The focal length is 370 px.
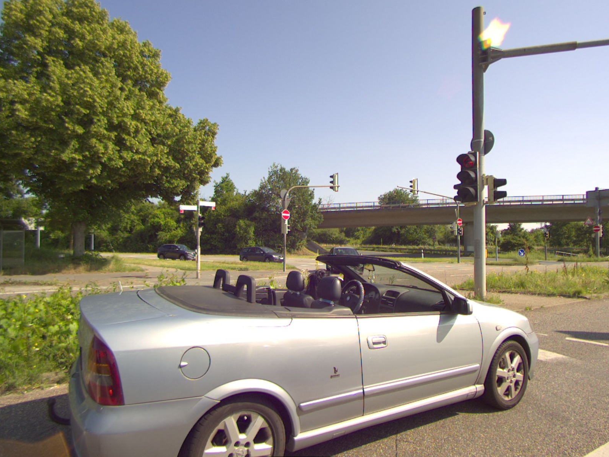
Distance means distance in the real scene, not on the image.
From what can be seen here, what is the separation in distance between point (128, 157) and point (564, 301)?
17.5 metres

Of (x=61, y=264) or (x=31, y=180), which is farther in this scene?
(x=61, y=264)

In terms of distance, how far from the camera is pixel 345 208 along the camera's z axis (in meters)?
55.1

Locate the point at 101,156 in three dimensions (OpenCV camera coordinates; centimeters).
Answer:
(-899, -305, 1636)

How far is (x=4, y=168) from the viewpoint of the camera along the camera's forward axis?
20.3 meters

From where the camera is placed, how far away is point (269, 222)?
50.2m

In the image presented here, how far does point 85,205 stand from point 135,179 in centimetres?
358

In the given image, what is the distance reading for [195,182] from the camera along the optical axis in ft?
77.4

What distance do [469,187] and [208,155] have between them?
16.3m

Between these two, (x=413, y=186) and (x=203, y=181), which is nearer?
(x=203, y=181)

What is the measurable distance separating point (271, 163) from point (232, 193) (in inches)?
277

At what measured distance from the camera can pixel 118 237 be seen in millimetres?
56537

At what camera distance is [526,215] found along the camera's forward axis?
5457cm

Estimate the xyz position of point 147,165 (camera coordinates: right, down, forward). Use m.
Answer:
(-7.72, -2.97, 18.30)

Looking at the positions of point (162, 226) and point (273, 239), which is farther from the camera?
point (162, 226)

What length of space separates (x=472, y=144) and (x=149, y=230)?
2082 inches

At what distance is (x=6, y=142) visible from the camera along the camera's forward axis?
55.2ft

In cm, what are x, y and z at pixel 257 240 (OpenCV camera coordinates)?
(-609, 144, 4812)

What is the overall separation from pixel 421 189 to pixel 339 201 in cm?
2557

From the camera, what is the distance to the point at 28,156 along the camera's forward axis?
1763 centimetres

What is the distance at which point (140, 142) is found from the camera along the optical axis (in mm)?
17706

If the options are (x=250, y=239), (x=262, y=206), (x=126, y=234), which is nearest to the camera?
(x=250, y=239)

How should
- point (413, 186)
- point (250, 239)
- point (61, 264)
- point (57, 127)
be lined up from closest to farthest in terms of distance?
point (57, 127), point (61, 264), point (413, 186), point (250, 239)
